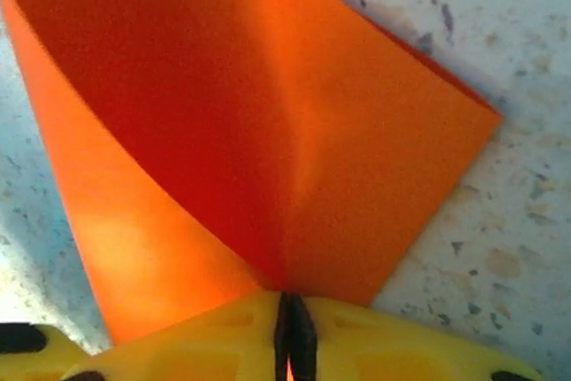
### In 3D, how far are the fingertips from the paper located at [246, 142]? [cm] Number only.
3.4

